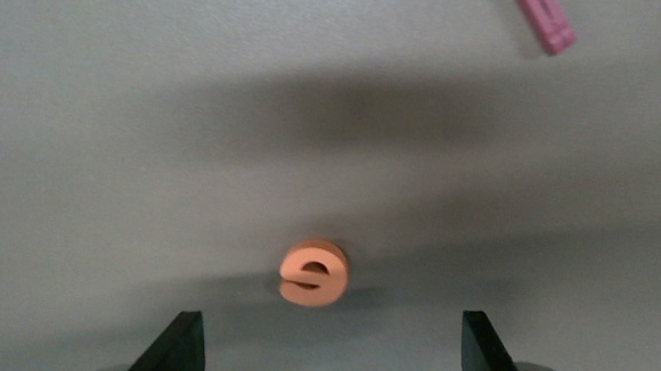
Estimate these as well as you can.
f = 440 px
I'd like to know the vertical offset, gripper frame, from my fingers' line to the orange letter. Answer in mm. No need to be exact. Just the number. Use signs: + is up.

+17

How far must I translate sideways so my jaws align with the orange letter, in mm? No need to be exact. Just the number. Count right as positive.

-8

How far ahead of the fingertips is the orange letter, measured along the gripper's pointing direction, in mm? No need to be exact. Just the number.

5

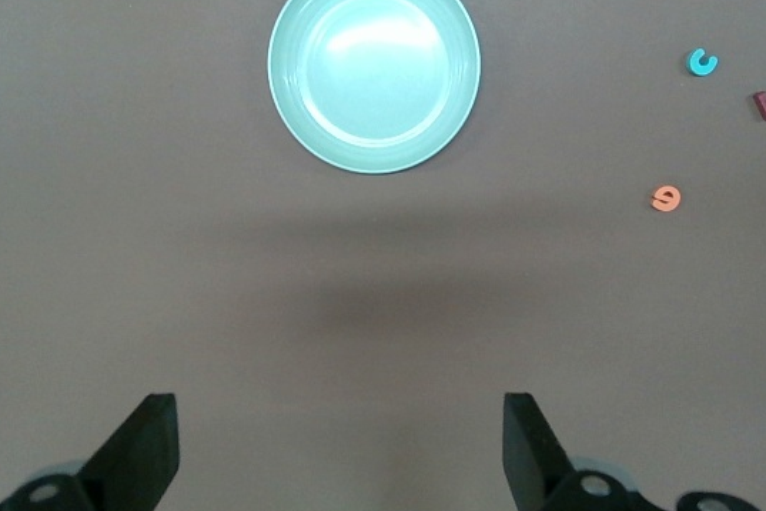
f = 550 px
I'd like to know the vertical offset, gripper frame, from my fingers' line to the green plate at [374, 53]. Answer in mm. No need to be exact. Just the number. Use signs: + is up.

+166

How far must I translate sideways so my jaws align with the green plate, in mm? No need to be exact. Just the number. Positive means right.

+7

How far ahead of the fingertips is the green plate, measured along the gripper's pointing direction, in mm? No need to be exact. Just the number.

381

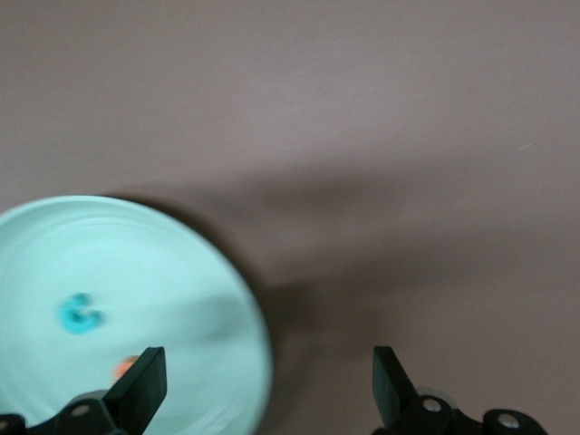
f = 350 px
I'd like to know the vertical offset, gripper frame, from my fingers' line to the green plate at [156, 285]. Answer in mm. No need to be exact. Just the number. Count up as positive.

+18

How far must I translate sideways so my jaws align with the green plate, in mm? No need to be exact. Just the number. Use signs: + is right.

-75

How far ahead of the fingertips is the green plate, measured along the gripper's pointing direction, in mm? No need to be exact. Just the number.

56

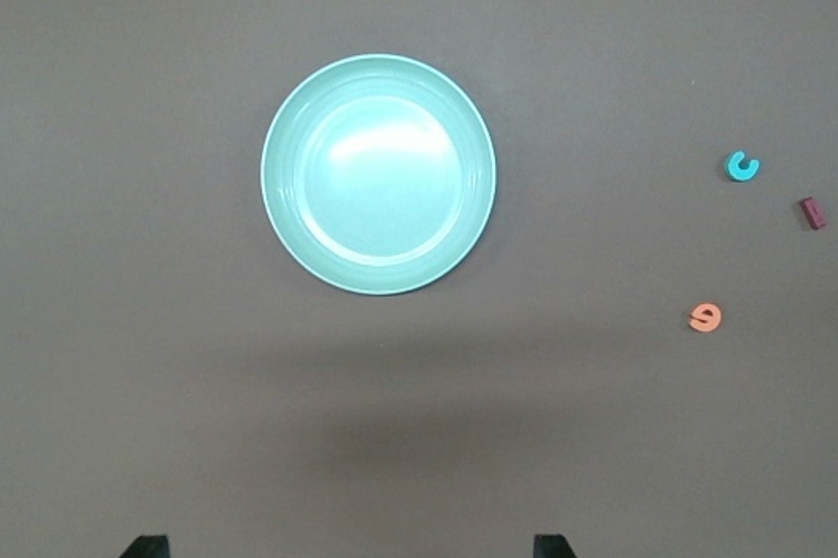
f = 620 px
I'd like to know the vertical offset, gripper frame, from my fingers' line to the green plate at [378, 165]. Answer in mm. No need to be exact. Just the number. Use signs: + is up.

+160

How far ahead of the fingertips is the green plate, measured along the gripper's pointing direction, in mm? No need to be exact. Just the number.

384

